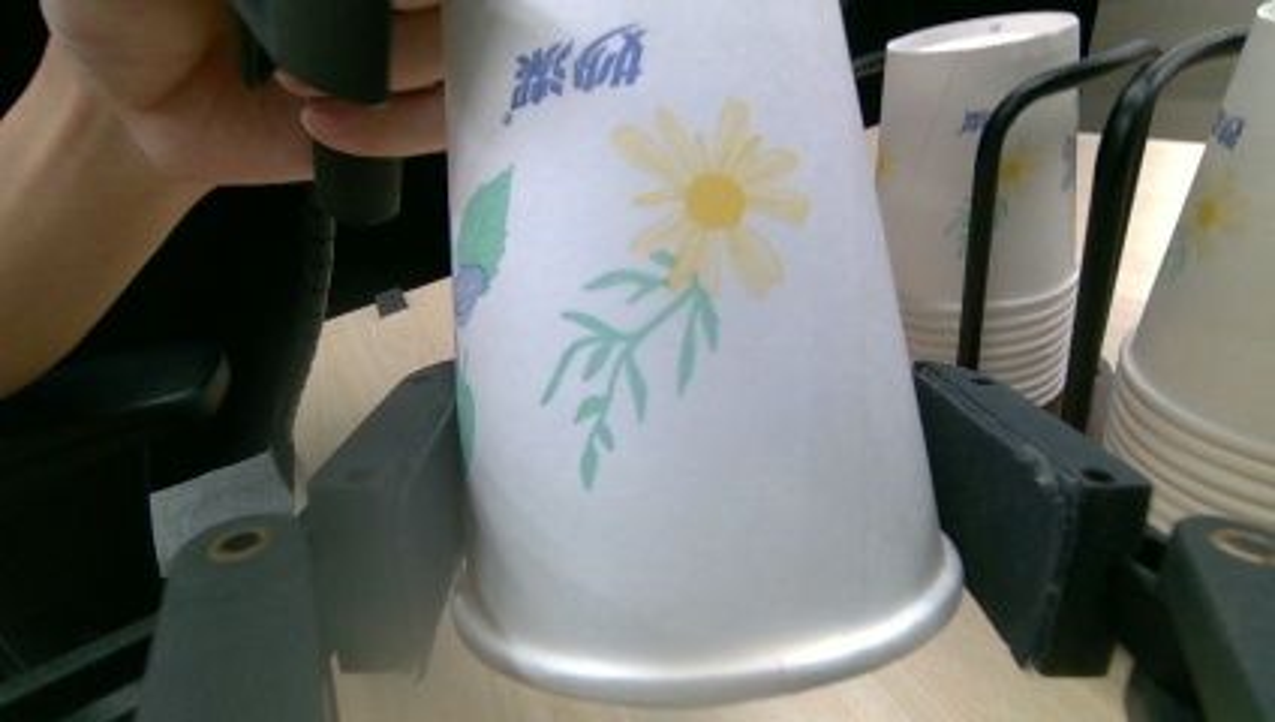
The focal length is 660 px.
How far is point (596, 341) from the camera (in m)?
0.057
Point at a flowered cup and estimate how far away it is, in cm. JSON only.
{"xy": [711, 561], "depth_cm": 5.4}
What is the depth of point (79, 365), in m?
0.334
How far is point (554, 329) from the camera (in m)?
0.059
